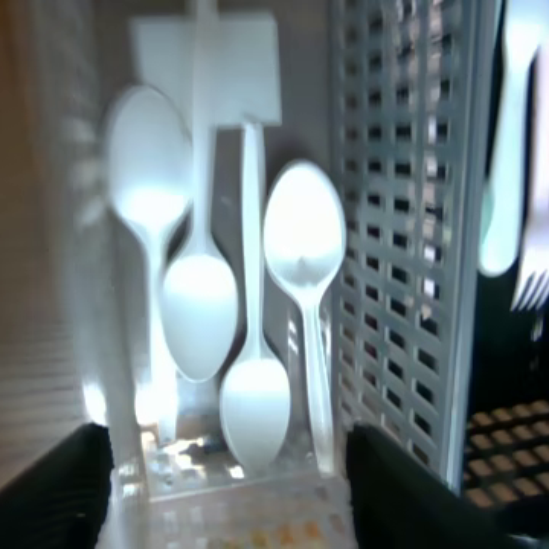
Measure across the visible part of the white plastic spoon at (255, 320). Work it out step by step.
Actual span ≈ 17.7 cm
Edge pixels: (255, 124), (255, 470)
Apparent span = 470 − 124 = 346 px
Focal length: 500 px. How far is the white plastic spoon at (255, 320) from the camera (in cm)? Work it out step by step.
Depth = focal length × actual span / apparent span = 500 × 17.7 / 346 = 25.6 cm
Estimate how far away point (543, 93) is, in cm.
22.9
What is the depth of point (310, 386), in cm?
25.8
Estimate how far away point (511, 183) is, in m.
0.239
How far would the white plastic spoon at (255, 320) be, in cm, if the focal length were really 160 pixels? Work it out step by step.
Depth = focal length × actual span / apparent span = 160 × 17.7 / 346 = 8.2 cm
